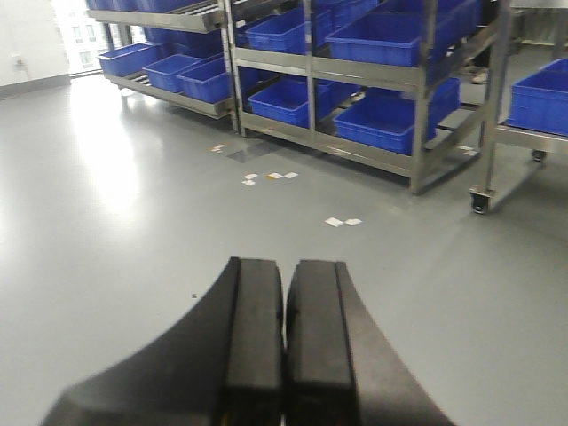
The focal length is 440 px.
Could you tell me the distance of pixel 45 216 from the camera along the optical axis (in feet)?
6.761

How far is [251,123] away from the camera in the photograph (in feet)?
8.911

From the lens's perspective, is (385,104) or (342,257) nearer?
(342,257)

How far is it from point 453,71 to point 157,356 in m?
2.157

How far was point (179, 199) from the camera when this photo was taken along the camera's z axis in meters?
2.129

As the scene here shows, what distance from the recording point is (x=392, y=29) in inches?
85.16

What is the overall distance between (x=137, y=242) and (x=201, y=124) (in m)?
1.506

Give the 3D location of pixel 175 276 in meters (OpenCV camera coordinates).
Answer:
(-0.350, 0.297, 1.579)

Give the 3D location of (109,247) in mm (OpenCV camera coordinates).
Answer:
(-659, 217, 1786)

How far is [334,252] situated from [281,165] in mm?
866

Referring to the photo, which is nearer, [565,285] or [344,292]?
[344,292]

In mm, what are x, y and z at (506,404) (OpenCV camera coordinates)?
(548, 496, 1040)

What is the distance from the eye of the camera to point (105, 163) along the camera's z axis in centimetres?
261.3

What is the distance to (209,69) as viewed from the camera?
10.090 ft

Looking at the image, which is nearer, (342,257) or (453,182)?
(342,257)

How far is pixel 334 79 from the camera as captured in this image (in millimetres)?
2096

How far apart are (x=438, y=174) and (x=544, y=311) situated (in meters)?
0.974

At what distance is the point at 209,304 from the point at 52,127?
12.065 ft

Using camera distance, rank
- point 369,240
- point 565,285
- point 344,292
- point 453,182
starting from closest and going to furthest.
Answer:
point 344,292, point 565,285, point 369,240, point 453,182

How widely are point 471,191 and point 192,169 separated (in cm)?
142.2

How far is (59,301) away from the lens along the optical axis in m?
1.506

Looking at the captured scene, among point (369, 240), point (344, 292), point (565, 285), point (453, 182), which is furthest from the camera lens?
point (453, 182)

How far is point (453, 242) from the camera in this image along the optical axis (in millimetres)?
1644
